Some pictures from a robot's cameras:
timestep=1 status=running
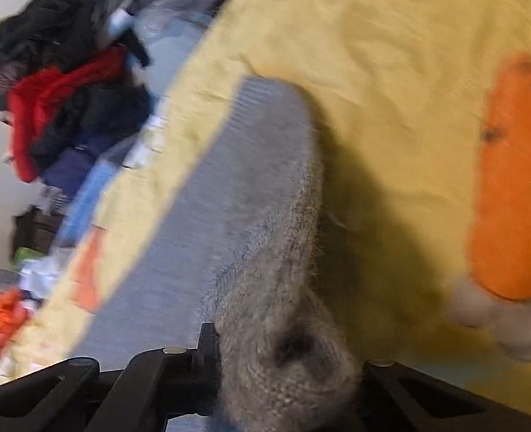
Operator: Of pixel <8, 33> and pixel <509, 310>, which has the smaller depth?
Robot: Pixel <509, 310>.
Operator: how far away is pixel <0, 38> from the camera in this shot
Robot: 148.7 cm.
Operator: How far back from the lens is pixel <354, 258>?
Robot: 15.7 cm.
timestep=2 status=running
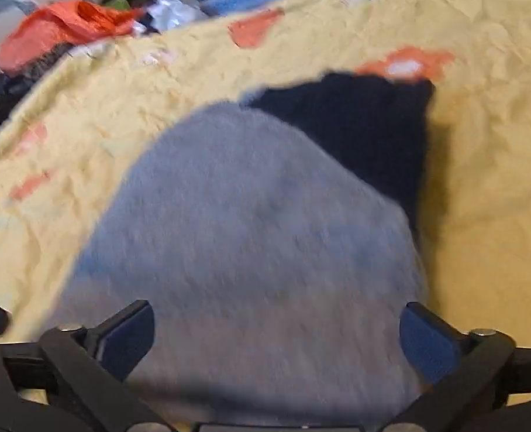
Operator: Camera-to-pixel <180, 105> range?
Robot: 48.0 cm.
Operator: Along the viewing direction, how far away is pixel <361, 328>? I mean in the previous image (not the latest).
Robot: 14.2 cm.
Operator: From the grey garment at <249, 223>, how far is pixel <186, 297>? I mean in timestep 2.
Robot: 4.6 cm.
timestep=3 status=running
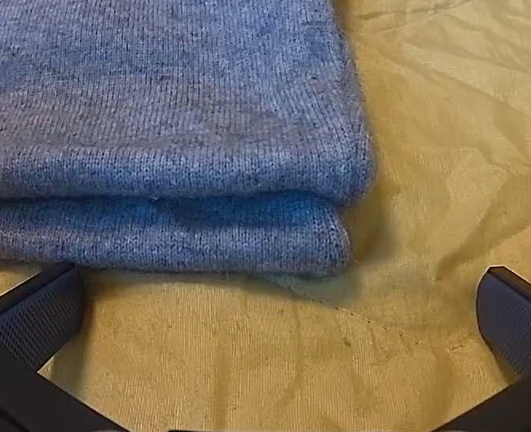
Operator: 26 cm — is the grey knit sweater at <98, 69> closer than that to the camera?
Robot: Yes.
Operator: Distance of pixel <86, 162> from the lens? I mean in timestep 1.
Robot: 146.5 cm.
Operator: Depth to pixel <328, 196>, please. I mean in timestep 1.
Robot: 18.6 cm.
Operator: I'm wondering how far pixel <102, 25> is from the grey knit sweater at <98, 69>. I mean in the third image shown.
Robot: 1.6 cm.
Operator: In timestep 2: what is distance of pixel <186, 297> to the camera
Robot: 19.9 cm.
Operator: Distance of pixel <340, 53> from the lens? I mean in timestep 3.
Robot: 17.0 cm.
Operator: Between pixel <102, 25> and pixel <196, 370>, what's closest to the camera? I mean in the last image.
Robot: Pixel <196, 370>.
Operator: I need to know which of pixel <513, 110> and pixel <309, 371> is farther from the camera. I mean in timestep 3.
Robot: Pixel <513, 110>.
